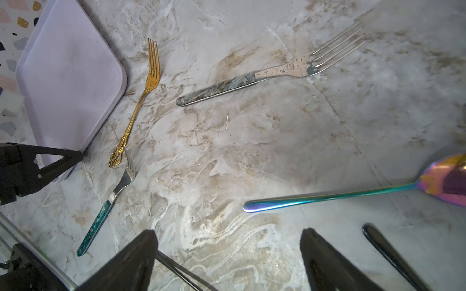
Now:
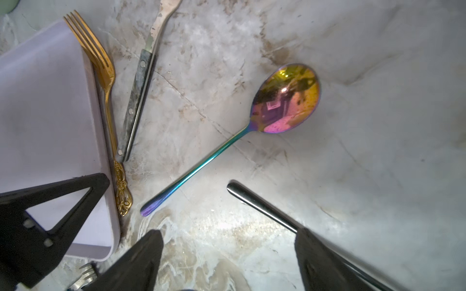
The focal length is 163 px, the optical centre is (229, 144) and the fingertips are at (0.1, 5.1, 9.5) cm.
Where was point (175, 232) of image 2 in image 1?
[275, 242]
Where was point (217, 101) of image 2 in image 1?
[382, 144]
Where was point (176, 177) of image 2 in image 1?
[301, 192]
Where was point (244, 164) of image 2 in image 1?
[391, 215]
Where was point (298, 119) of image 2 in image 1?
out of view
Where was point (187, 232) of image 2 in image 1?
[290, 248]
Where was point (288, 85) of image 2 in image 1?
out of view
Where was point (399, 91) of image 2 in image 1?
out of view
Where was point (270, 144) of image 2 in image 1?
[433, 210]
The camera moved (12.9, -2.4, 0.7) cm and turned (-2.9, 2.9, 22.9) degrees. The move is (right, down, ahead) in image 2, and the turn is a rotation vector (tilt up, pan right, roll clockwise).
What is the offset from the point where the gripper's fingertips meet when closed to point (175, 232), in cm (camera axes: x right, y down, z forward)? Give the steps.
Match in image 1: (275, 242)
Lens distortion: small
With the camera's turn undone = (275, 242) rotated by (2.9, -2.9, -22.9) degrees = (297, 207)
Shift in x = 297 - 175 = 122 px
Pixels from centre = 297 - 229 = 68 px
Depth = (focal length × move right - pixels from centre × move ahead) / shift = (163 × 12.9 - 68 × 0.7) / 122 = (2102.7 - 47.6) / 122 = 2055.1 / 122 = 16.8 cm
Right of the camera ≈ -5.6 cm
Down from the camera ≈ 8.5 cm
From the fingertips = (right, down, depth) - fingertips = (-5.6, 8.5, 16.8) - (0.1, 5.1, 9.5) = (-5.7, 3.4, 7.3) cm
Between the fingers? no
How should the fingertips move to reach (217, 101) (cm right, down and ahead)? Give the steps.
Match in image 1: (382, 144)
Lens distortion: small
With the camera's turn undone = (382, 144) rotated by (2.9, -2.9, -22.9) degrees = (356, 80)
Shift in x = 356 - 217 = 139 px
Pixels from centre = 356 - 229 = 127 px
Depth = (focal length × move right - pixels from centre × move ahead) / shift = (163 × 12.9 - 127 × 0.7) / 139 = (2102.7 - 88.9) / 139 = 2013.8 / 139 = 14.5 cm
Right of the camera ≈ -1.1 cm
Down from the camera ≈ -3.6 cm
From the fingertips = (right, down, depth) - fingertips = (-1.1, -3.6, 14.5) - (0.1, 5.1, 9.5) = (-1.2, -8.7, 5.0) cm
Between the fingers? no
